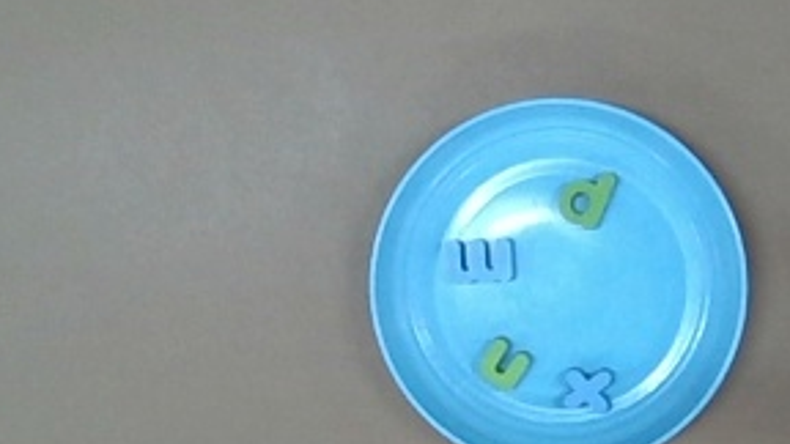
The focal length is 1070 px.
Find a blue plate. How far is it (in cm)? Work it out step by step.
Pixel: (558, 253)
Edge pixels: (371, 286), (747, 286)
Size in the image = 747 - 371 = 376 px
Real size ~ 20.0 cm
Depth = focal length * real size / size in the image = 1070 * 20.0 / 376 = 56.9 cm
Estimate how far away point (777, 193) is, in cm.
57.6
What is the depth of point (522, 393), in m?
0.59
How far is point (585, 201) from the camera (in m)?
0.58
